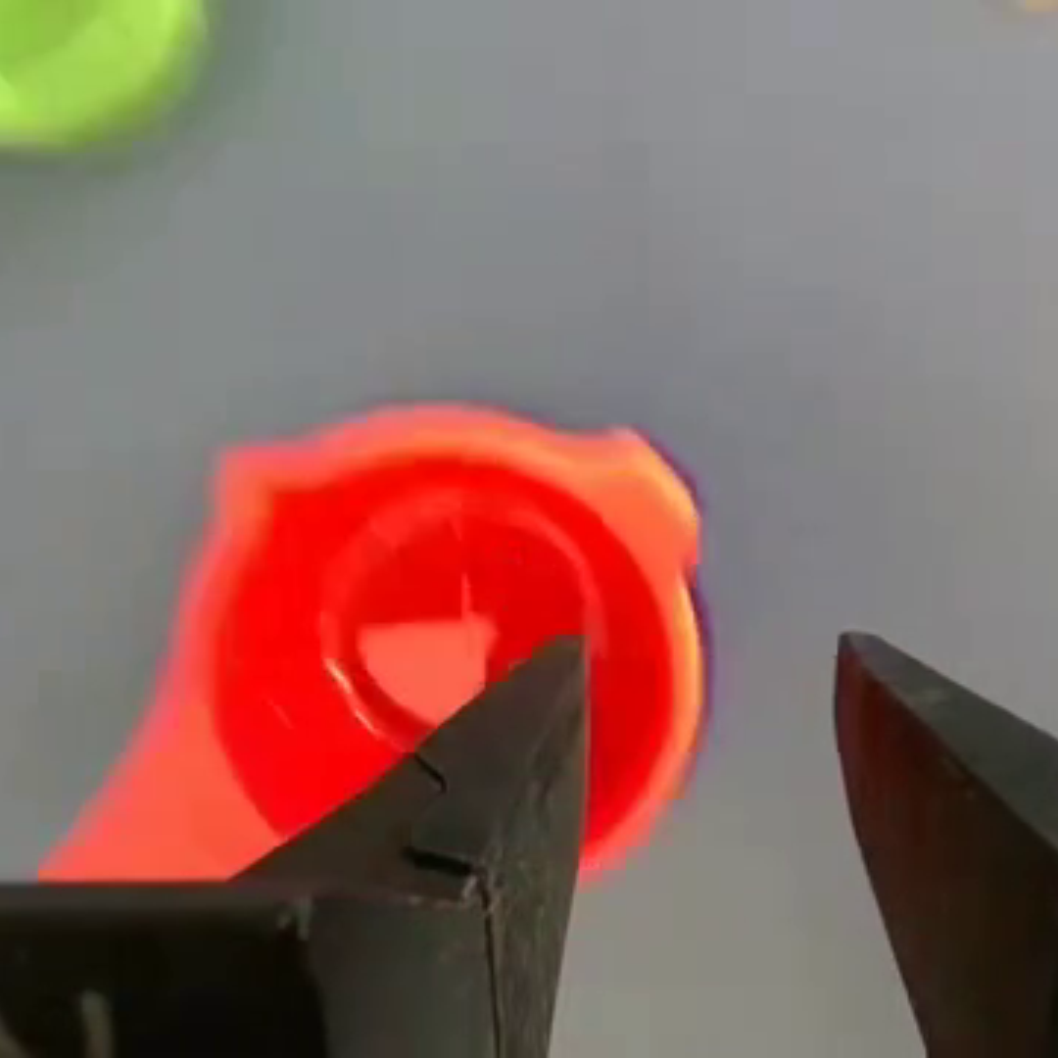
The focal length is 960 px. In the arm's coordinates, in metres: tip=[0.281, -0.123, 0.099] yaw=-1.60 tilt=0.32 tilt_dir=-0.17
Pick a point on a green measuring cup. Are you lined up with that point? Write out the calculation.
Green measuring cup: at (39, 74)
Going straight down, the gripper lands at: (674, 602)
Gap right in the image ≈ -0.117 m
Gap up in the image ≈ 0.098 m
Image right, in the arm's axes = (cos(yaw), sin(yaw)) = (cos(-1.60), sin(-1.60)) = (-0.029, -1.000)
Image up, in the arm's axes = (-sin(yaw), cos(yaw)) = (1.000, -0.029)
Move = gap right × image right + gap up × image up = -0.117 × (-0.029, -1.000) + 0.098 × (1.000, -0.029) = (0.101, 0.114) m
New position = tip + move = (0.281, -0.123) + (0.101, 0.114) = (0.382, -0.009) m
Distance to move = √(0.101² + 0.114²) = 0.152 m
Lined up (within 0.02 m)? 0.152 ≥ 0.02, so no
